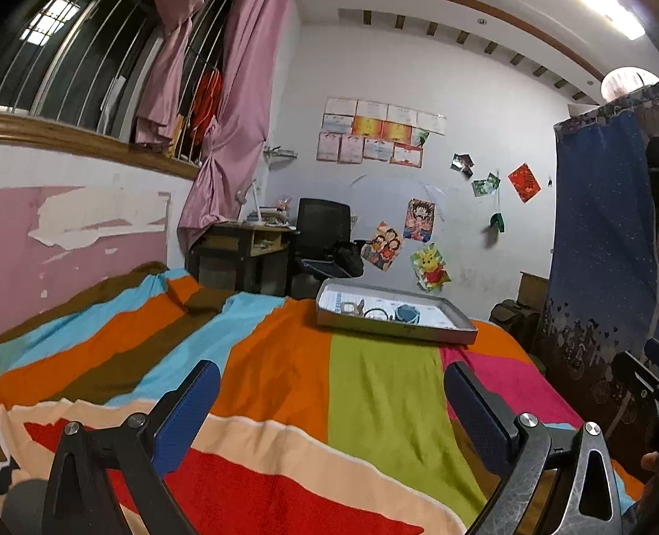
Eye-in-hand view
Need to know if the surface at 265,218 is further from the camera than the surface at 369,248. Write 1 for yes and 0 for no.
0
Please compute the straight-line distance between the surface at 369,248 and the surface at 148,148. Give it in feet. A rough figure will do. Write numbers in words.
six feet
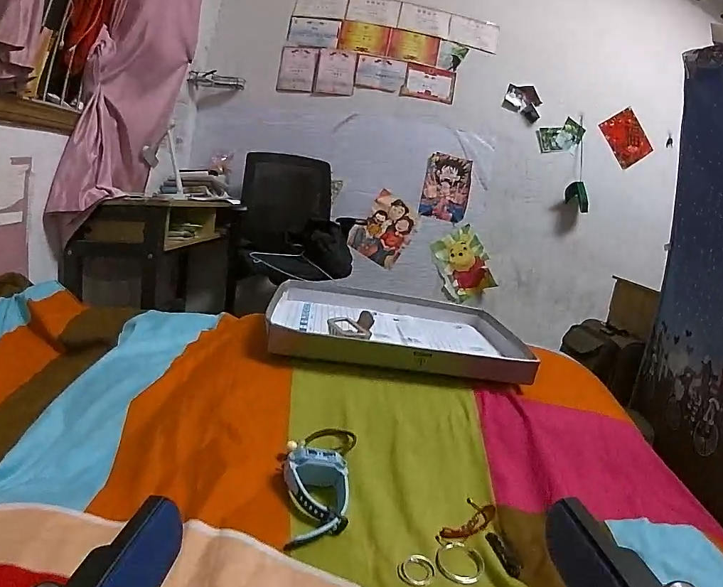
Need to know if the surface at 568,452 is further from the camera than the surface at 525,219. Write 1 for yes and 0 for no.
0
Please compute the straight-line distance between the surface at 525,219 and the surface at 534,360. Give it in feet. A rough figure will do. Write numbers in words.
seven feet
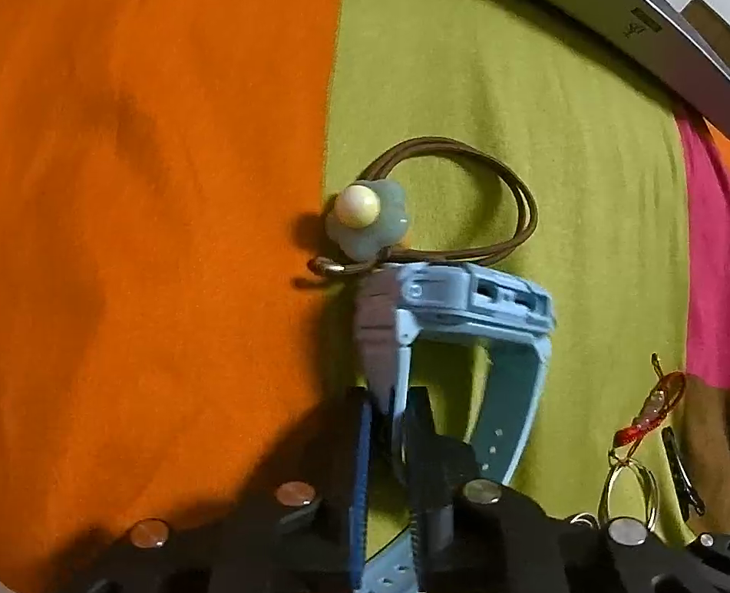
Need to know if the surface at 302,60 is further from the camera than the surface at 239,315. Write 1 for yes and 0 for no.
1
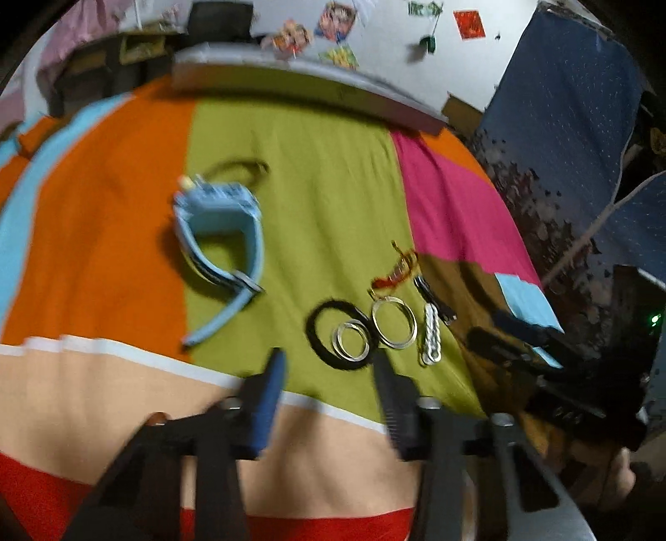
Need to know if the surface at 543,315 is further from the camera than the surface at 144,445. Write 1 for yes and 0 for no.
1
